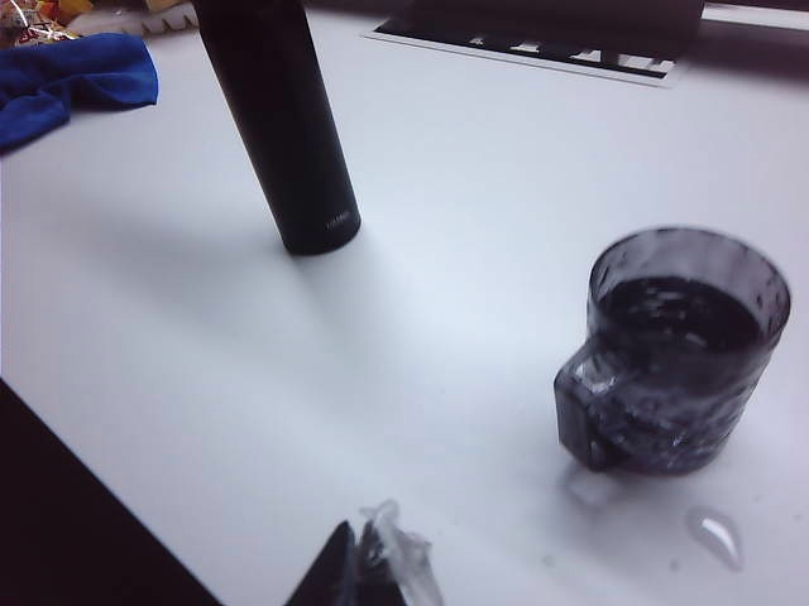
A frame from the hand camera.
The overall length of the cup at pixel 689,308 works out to 12.0 cm.
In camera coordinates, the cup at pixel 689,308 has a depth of 27.8 cm.
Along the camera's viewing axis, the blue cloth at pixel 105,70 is 73.5 cm out.
